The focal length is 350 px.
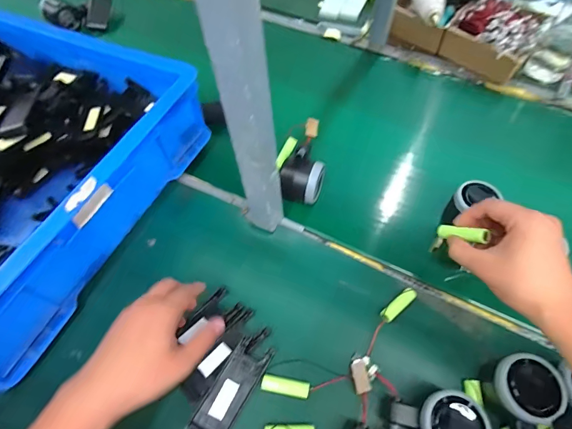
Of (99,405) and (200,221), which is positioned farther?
(200,221)

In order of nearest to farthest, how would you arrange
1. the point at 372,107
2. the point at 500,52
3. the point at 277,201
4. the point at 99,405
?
1. the point at 99,405
2. the point at 277,201
3. the point at 500,52
4. the point at 372,107

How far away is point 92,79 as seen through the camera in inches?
20.96

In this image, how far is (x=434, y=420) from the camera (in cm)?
30.5

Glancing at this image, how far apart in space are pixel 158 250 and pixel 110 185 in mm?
116

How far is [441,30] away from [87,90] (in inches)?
23.79

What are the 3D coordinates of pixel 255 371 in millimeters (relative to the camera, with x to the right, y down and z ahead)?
(-32, 168, 374)

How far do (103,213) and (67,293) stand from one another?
0.10 metres

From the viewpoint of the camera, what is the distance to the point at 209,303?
41.5 cm

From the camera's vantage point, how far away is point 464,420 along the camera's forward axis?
0.31 m

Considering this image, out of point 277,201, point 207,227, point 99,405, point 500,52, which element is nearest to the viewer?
point 99,405

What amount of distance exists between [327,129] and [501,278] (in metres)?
0.49

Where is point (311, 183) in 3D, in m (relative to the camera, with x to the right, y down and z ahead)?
(0.035, -0.041, 0.468)

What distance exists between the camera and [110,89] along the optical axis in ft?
1.72

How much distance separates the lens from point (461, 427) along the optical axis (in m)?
0.30

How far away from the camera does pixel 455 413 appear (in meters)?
0.31

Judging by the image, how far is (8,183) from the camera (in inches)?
19.62

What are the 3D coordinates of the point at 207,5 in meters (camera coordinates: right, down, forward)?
(-0.048, -0.129, 0.217)

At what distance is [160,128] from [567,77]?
0.71 m

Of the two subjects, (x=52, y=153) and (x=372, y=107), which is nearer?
(x=52, y=153)

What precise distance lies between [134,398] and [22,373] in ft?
0.66

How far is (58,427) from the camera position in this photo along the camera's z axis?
25.6cm

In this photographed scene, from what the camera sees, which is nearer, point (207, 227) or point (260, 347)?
point (260, 347)
